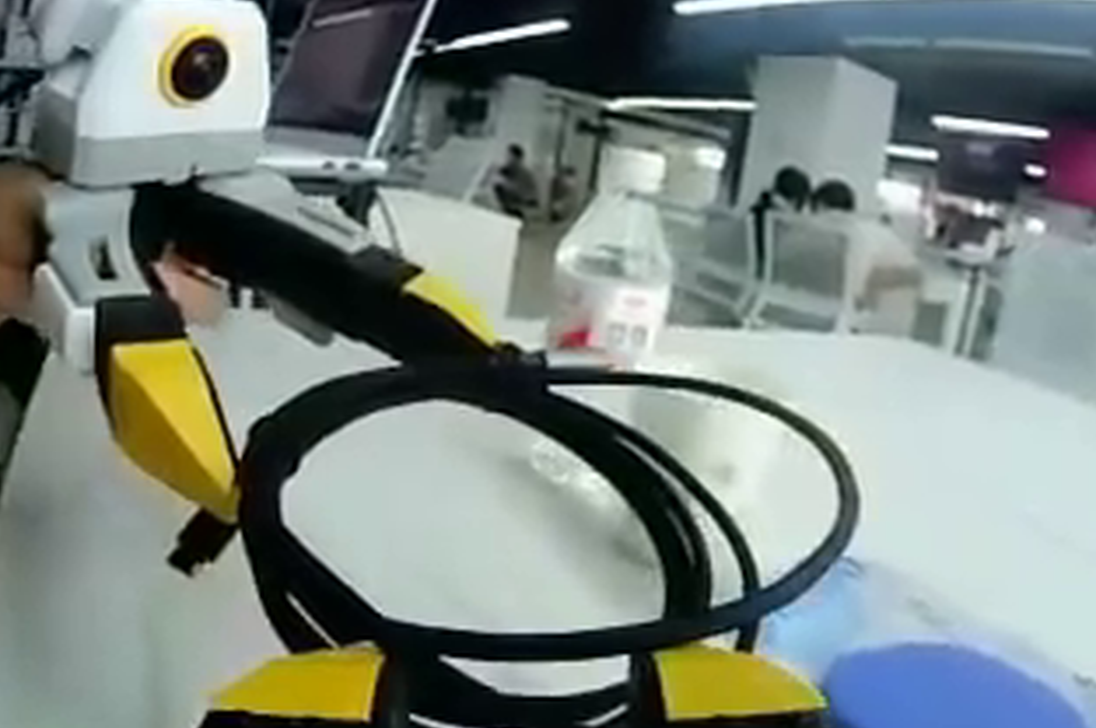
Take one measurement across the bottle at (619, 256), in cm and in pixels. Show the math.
Real size ~ 5.8 cm
Edges: (559, 249), (670, 262)
Size in pixels = sqrt((670 - 559)**2 + (262 - 249)**2) = 112 px
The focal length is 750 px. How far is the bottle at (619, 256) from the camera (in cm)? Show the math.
Distance from the camera = focal length * real size / size in pixels = 750 * 5.8 / 112 = 38.8 cm
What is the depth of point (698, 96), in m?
5.405
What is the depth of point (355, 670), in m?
0.096
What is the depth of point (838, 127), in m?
4.935
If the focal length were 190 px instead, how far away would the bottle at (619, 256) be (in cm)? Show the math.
Distance from the camera = focal length * real size / size in pixels = 190 * 5.8 / 112 = 9.8 cm
